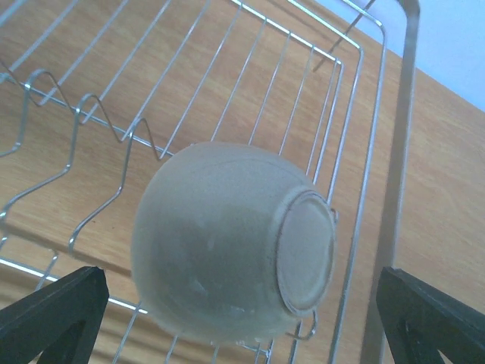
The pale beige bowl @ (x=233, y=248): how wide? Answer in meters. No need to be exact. 0.10 meters.
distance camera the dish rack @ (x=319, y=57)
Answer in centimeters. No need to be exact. 36 centimeters.
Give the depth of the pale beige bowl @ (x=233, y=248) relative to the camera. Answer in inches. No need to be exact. 5 inches.
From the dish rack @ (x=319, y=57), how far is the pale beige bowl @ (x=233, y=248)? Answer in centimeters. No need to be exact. 32 centimeters.
